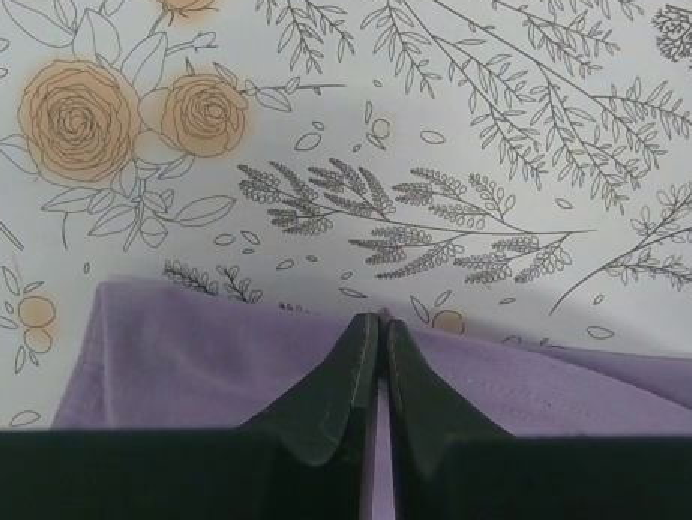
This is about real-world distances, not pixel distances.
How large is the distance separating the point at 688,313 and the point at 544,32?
102 millimetres

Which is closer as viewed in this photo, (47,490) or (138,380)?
(47,490)

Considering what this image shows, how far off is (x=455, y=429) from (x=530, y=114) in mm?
131

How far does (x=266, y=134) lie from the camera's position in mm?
189

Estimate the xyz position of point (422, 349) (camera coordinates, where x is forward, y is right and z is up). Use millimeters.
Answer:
(190, 25, -29)

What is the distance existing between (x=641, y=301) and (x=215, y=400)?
143 millimetres

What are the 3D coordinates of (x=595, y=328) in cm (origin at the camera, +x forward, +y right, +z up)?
(19.0, 8.3, -2.3)

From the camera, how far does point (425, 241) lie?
0.624 feet

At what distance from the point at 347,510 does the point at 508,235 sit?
5.98 inches

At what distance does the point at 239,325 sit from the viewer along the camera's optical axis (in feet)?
0.63

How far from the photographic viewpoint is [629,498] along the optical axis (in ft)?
0.10

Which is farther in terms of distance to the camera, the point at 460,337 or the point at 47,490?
the point at 460,337

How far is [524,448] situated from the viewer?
0.107 feet

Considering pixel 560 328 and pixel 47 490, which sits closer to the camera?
pixel 47 490

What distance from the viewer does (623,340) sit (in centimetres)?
18.9

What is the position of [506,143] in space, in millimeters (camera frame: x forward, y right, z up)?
(183, 51, 37)

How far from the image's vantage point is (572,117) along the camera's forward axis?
0.18 meters

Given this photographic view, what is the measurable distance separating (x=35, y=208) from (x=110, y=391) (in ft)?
0.21

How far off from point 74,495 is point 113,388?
17.2 centimetres

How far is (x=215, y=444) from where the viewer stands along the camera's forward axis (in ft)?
0.11

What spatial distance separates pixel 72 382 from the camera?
0.671 ft
